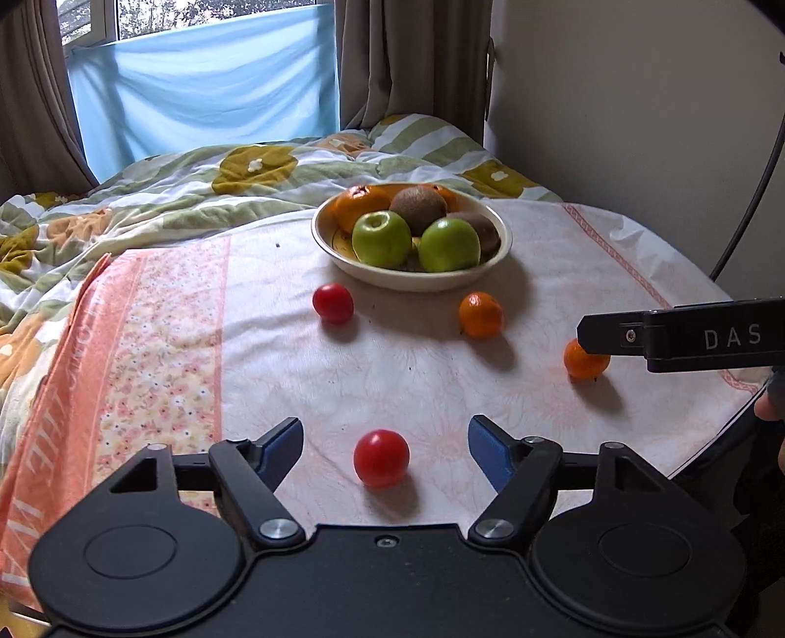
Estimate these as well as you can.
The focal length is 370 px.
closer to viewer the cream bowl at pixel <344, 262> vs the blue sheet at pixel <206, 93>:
cream bowl
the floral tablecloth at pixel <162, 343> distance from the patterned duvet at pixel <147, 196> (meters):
0.89
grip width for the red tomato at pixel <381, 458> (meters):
0.03
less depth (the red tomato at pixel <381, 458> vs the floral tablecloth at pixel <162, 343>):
red tomato
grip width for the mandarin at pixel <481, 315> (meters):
0.04
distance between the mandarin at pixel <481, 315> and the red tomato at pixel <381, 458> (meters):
0.14
